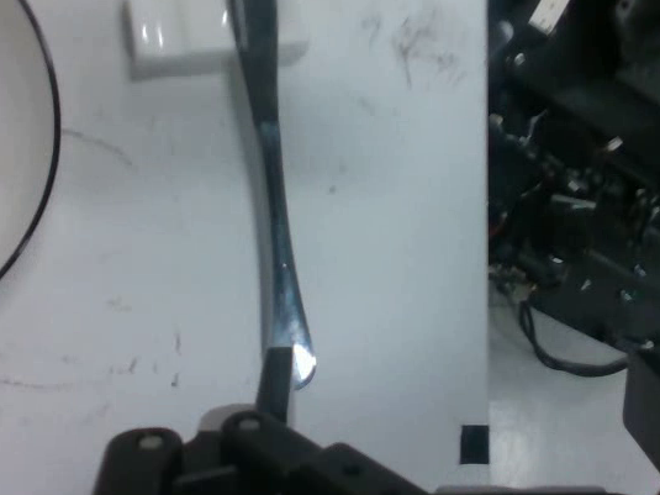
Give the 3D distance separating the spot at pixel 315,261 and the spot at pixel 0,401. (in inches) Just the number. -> 5.4
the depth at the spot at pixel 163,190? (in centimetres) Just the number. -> 30.9
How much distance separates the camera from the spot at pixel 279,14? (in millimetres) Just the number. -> 299
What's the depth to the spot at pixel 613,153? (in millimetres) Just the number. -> 685
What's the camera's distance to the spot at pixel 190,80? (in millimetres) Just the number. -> 309
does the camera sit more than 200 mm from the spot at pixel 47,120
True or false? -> True
